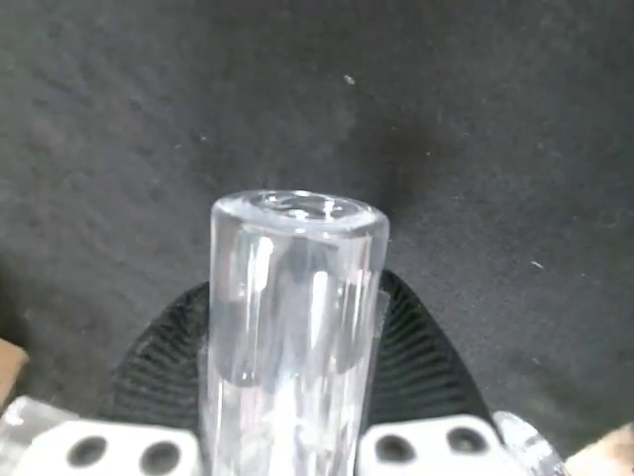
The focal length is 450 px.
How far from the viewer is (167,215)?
0.140 metres

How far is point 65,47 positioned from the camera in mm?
119

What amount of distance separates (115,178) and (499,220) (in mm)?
115

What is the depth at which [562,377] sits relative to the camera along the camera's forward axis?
158 millimetres

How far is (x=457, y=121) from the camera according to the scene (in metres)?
0.120

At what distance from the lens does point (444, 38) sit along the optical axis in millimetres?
111

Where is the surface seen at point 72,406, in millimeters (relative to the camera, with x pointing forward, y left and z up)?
(183, 97, -70)

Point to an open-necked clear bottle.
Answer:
[292, 298]

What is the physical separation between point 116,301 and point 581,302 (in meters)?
0.155

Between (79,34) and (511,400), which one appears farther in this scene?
(511,400)

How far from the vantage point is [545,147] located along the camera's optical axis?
0.401 ft

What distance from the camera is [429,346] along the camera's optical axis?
10.1 cm

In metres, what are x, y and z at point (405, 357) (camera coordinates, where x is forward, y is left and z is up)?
(0.098, -0.020, -0.027)

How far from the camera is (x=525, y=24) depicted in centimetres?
10.9

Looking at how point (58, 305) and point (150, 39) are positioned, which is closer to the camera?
point (150, 39)

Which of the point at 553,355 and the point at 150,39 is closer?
the point at 150,39

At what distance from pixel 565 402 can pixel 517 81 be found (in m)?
0.118

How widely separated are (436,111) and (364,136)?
2.0 cm
